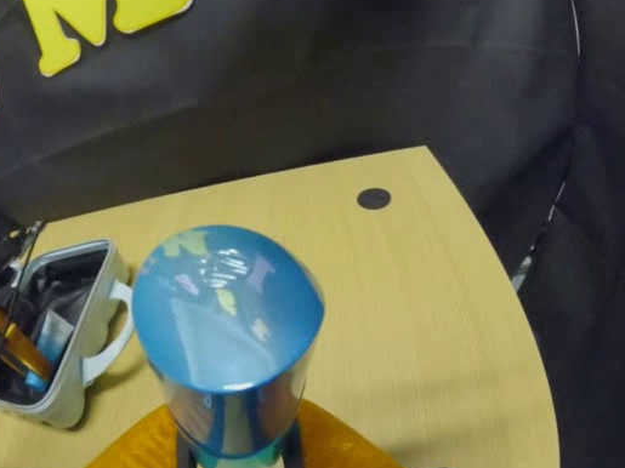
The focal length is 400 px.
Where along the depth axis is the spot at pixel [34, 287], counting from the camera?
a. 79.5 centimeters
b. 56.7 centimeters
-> b.
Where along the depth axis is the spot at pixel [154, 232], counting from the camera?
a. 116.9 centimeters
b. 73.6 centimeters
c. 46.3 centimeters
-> b.
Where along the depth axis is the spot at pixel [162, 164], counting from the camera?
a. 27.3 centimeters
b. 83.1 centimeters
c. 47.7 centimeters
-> b.
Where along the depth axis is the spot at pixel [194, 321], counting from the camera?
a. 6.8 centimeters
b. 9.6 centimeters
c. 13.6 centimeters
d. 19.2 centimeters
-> a.
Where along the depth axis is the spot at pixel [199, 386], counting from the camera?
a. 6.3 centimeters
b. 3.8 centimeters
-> a.
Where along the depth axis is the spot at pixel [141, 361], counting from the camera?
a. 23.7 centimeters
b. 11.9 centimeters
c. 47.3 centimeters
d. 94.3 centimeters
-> c.
